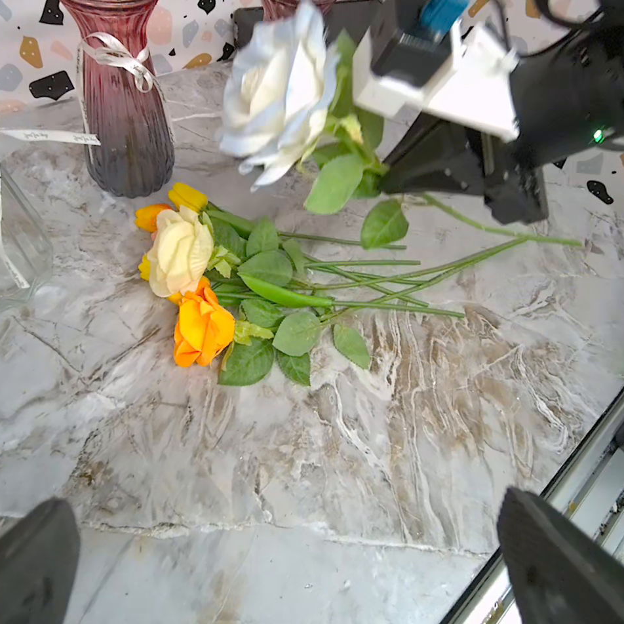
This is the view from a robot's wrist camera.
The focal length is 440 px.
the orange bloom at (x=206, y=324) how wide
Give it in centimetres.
I'd say 5.1cm.
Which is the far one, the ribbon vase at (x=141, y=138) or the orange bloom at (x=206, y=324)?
I think the ribbon vase.
